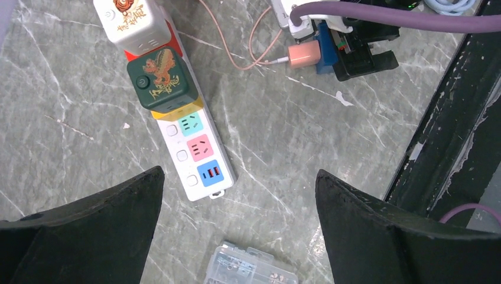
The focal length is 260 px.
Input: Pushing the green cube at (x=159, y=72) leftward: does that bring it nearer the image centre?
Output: no
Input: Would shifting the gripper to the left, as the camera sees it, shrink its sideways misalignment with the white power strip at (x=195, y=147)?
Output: yes
